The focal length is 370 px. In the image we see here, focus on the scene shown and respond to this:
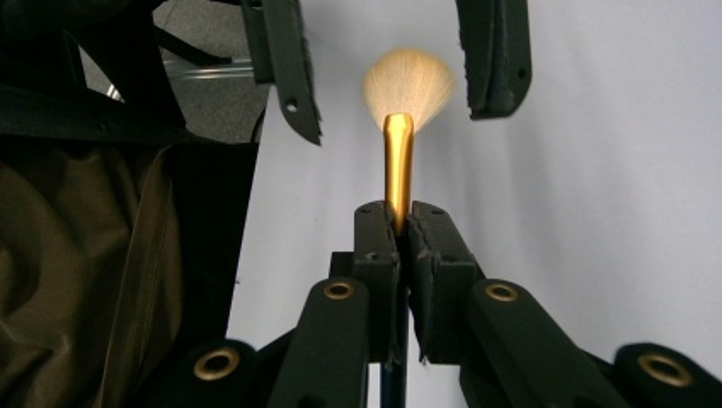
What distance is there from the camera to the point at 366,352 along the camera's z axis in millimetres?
58

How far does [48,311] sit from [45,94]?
0.188 meters

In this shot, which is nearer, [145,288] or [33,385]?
[33,385]

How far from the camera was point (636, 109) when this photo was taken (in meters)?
0.244

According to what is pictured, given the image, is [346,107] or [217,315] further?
[217,315]

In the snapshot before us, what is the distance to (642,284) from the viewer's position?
19.1 centimetres

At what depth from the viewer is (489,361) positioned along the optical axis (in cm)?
6.1

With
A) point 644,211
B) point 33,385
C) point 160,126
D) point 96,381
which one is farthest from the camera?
point 160,126

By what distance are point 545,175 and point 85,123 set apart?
37.8cm

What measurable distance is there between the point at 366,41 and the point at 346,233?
0.551 ft

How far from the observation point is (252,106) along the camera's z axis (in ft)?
3.553

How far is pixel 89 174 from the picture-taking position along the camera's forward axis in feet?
1.029

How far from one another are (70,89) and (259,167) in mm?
226

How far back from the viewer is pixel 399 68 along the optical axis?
0.087m

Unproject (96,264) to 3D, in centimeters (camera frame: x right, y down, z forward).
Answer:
(-20.0, 4.6, 27.7)

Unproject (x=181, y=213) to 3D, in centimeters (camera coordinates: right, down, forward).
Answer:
(-17.1, 0.9, 35.1)

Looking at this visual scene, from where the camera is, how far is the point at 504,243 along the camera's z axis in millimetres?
210

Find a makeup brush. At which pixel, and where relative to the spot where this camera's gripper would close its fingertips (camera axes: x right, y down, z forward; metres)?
(397, 160), offset (0.000, -0.017, -0.023)
